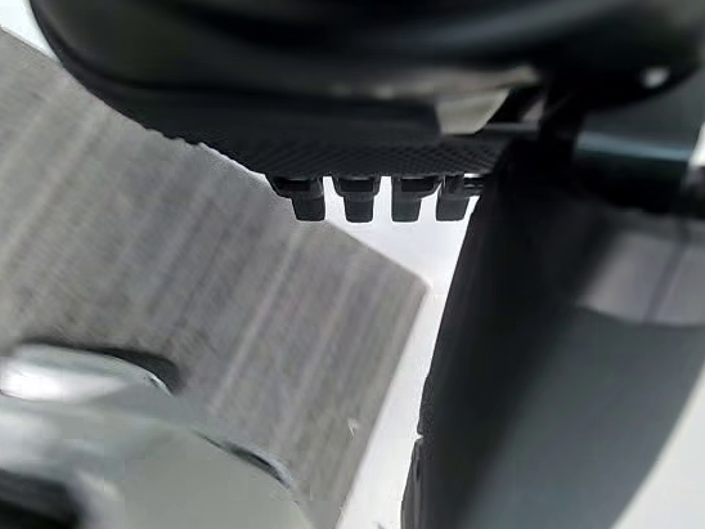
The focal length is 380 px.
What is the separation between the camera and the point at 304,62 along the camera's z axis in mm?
49

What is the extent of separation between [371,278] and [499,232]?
2.206 feet

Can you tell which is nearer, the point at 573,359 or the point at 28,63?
the point at 573,359

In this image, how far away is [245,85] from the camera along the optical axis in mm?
52

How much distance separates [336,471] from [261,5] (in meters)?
0.725

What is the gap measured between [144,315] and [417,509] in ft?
1.900

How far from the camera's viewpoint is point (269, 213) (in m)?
0.656

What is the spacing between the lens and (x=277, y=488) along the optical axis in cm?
14.5

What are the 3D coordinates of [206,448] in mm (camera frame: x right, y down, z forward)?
(-53, 67, 138)

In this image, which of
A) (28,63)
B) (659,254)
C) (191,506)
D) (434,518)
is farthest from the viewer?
(28,63)

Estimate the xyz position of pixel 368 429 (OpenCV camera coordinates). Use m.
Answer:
(0.031, 0.304, 0.687)

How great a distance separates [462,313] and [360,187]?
7.6 centimetres

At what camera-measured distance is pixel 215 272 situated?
1.996 feet

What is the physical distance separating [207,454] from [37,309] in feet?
1.699

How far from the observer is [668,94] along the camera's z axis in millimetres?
46

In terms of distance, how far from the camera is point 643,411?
0.050 metres

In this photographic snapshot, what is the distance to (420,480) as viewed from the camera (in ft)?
0.229

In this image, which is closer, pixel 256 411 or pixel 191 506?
pixel 191 506

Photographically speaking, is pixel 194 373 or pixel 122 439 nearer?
pixel 122 439

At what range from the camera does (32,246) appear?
51.8 cm

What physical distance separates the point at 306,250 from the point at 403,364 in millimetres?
281

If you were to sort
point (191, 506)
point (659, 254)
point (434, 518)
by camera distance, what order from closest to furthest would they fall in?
1. point (659, 254)
2. point (434, 518)
3. point (191, 506)

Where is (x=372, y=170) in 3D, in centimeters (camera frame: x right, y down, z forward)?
(0.4, -1.7, 7.1)
